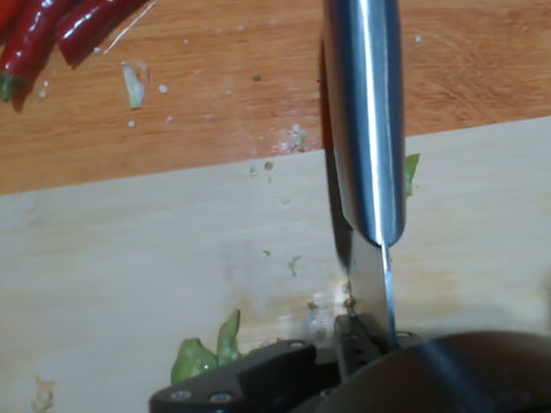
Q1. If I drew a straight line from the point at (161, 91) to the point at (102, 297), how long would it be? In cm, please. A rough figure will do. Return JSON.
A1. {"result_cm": 11}

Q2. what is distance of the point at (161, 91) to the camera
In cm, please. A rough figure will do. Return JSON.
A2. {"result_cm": 27}

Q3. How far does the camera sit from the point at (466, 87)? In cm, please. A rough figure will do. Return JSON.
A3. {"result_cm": 26}

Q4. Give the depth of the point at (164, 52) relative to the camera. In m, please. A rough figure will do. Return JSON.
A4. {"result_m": 0.27}

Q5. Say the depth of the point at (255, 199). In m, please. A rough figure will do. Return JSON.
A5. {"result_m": 0.24}

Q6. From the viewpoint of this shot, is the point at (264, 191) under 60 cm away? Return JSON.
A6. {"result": true}

